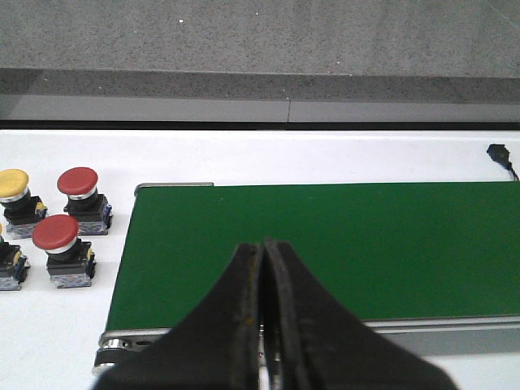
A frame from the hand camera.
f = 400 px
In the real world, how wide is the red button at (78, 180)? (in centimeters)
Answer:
Approximately 3.7 centimeters.
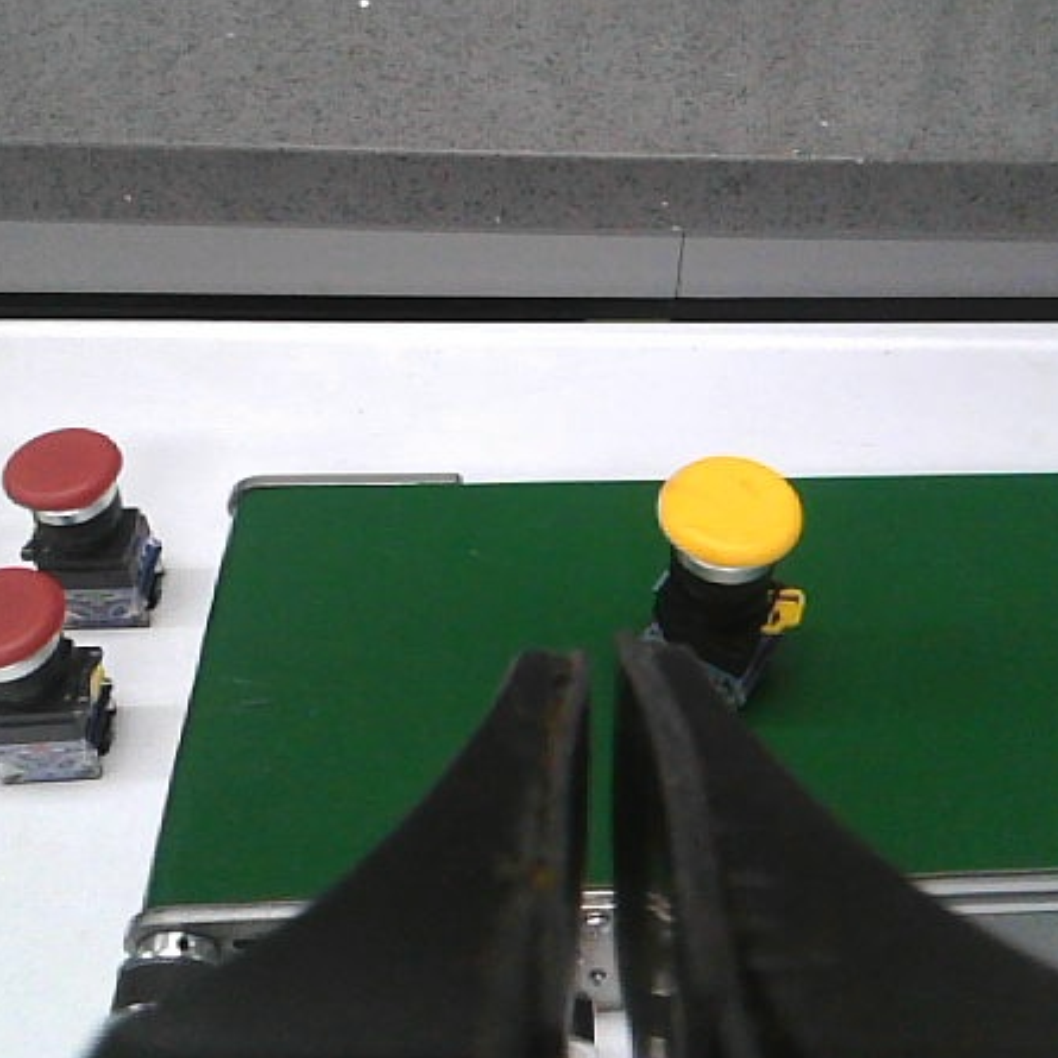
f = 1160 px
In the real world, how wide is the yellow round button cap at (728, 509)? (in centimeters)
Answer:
Approximately 3.8 centimeters.
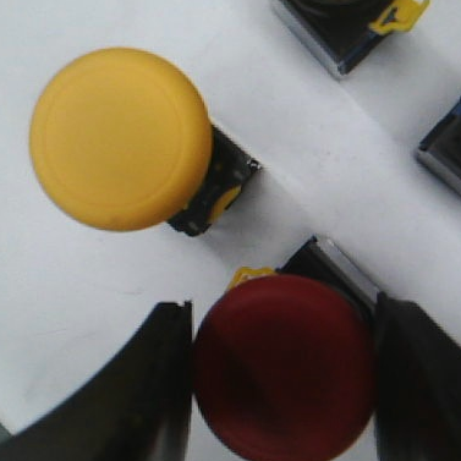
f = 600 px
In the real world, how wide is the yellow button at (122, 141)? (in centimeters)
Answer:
Approximately 3.8 centimeters.
